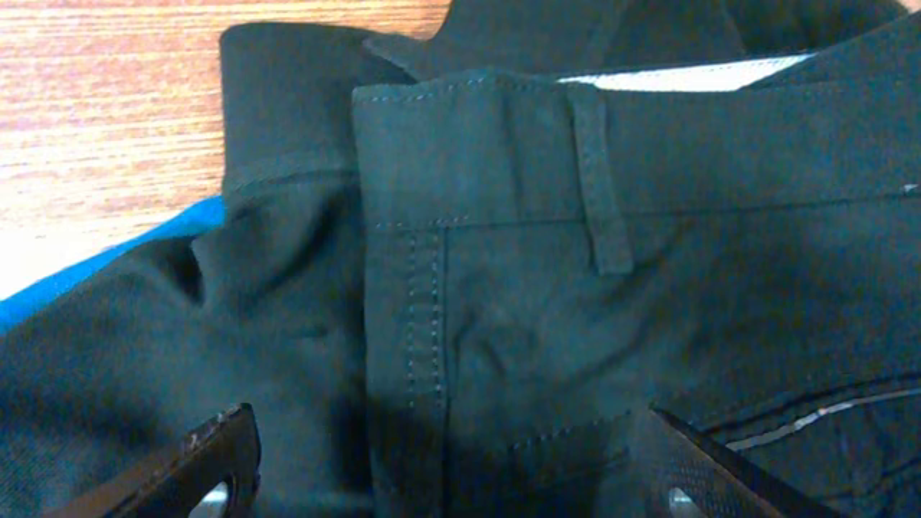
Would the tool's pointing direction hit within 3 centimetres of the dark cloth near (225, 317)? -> no
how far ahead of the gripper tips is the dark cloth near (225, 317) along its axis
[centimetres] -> 3.3 centimetres more.
